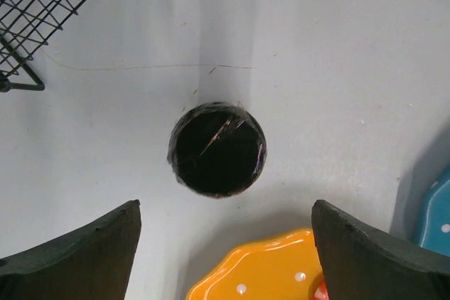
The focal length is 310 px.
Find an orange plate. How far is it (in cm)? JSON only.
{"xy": [256, 289], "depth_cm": 24.9}
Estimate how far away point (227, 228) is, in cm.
24.7
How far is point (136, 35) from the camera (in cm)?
21.9
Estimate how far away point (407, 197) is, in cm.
23.8
